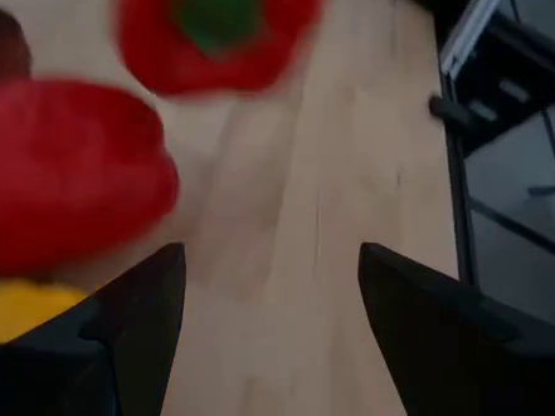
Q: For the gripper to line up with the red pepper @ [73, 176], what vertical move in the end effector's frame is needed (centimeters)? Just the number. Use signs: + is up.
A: +1.3
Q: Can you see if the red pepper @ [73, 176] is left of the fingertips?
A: Yes.
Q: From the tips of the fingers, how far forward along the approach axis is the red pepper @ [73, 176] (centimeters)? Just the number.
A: 3.8
